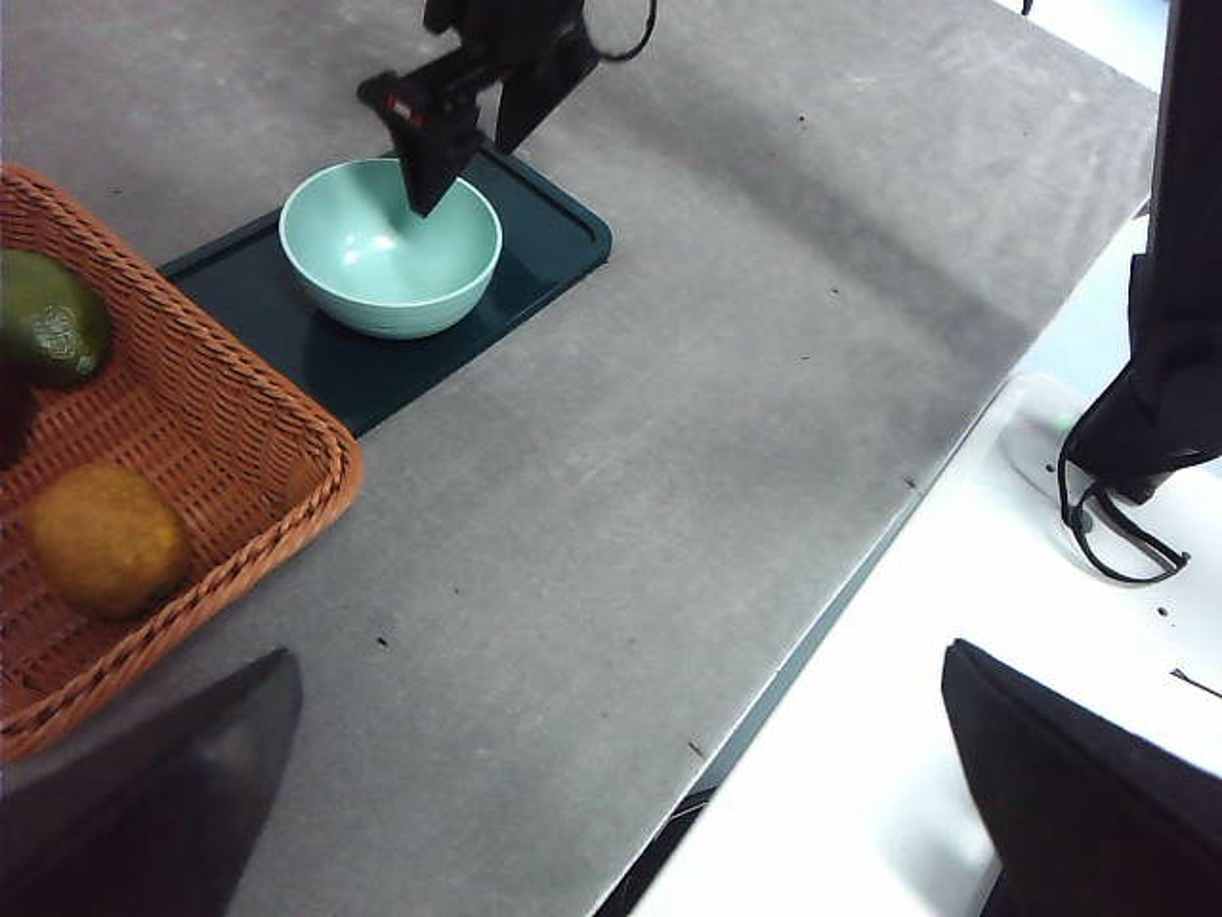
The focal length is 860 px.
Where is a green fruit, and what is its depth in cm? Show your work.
Location: (48, 316)
Edges: (55, 260), (55, 384)
Span in pixels = 384 - 260 = 124 px
Real span ~ 6.1 cm
Distance from the camera = focal length * real span / span in pixels = 860 * 6.1 / 124 = 42.3 cm
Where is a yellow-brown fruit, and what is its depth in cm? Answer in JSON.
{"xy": [105, 541], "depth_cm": 36.2}
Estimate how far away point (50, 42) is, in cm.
61.7
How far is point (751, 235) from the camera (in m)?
0.633
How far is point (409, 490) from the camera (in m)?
0.464
